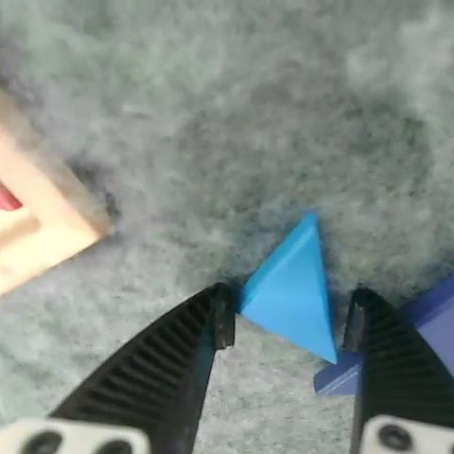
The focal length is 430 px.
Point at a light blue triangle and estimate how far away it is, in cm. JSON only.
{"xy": [285, 295], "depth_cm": 10.8}
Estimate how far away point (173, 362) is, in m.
0.09
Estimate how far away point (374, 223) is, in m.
0.11
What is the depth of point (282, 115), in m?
0.09
